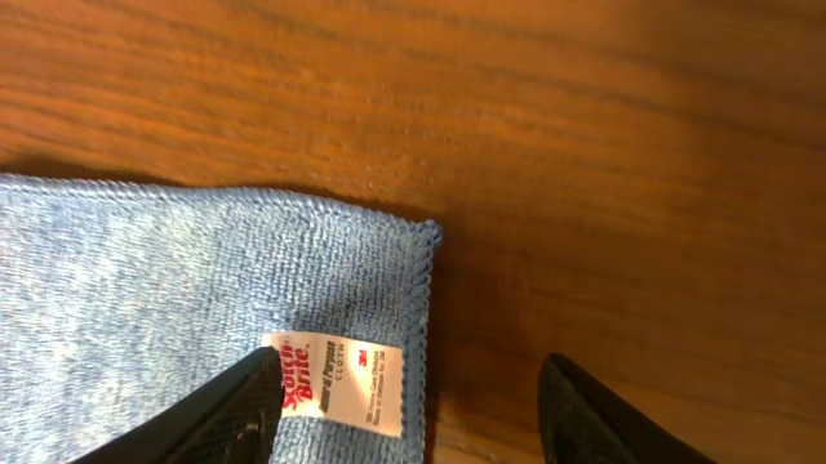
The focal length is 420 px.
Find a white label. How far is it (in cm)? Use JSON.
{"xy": [340, 371], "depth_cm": 10.6}
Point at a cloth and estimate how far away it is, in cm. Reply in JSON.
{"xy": [156, 272], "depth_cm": 11.8}
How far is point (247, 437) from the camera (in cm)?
7.7
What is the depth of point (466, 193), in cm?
10.9
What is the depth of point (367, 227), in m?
0.110
